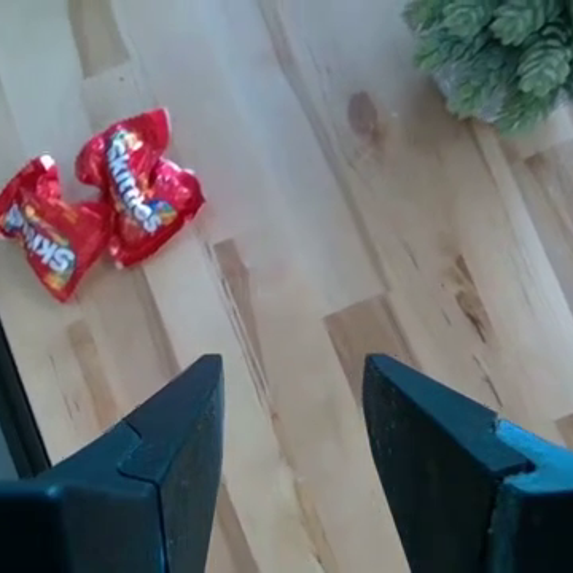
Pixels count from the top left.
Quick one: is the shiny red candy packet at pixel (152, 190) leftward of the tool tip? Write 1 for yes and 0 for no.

1

